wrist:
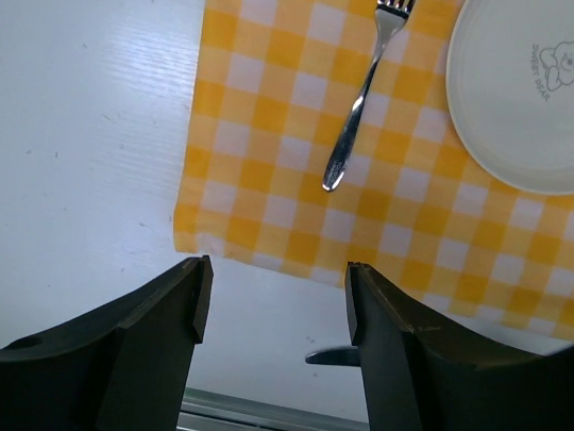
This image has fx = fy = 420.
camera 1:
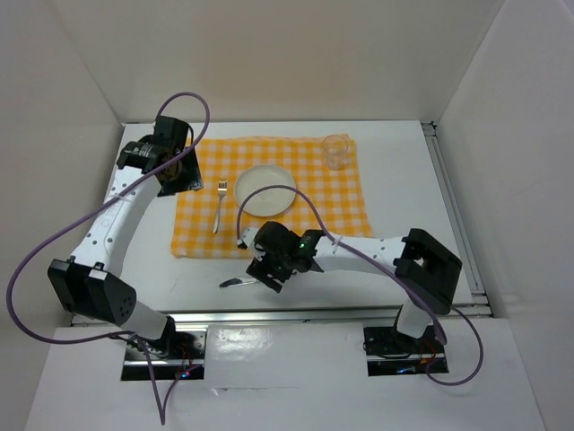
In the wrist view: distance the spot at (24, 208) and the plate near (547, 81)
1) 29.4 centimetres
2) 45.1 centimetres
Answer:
2)
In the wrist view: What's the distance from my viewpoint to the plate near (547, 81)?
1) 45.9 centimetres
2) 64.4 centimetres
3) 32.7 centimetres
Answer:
3)
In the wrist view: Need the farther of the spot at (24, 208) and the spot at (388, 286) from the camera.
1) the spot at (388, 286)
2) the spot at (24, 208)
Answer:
2)
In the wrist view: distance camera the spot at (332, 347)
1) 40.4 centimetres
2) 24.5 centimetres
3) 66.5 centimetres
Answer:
1)
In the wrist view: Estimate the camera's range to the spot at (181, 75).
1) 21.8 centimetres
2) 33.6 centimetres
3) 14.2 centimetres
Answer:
2)
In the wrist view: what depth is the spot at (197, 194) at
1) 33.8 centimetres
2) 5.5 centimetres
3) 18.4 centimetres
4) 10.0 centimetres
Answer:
1)
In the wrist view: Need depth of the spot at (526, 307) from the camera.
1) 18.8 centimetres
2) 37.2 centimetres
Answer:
2)
